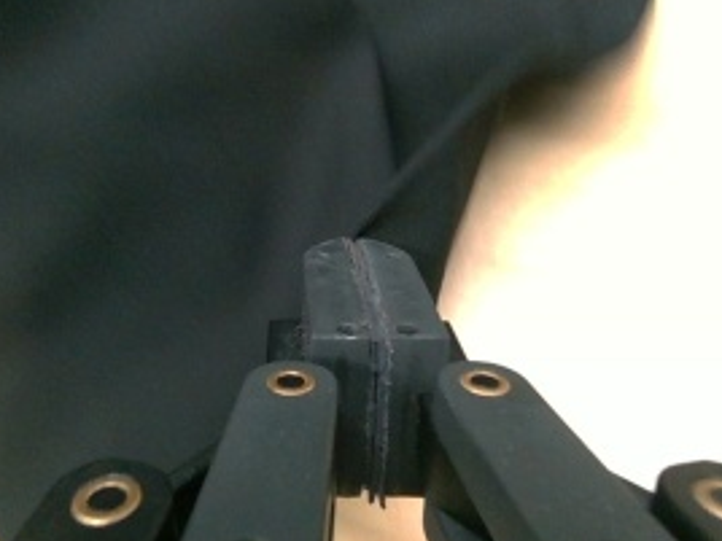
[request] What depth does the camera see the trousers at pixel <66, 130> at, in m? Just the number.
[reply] 0.162
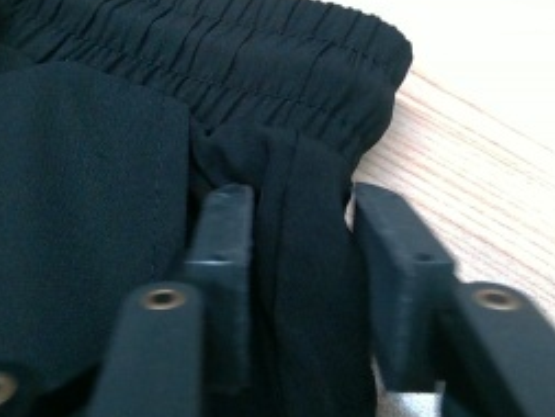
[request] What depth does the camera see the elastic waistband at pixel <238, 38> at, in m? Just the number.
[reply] 0.136
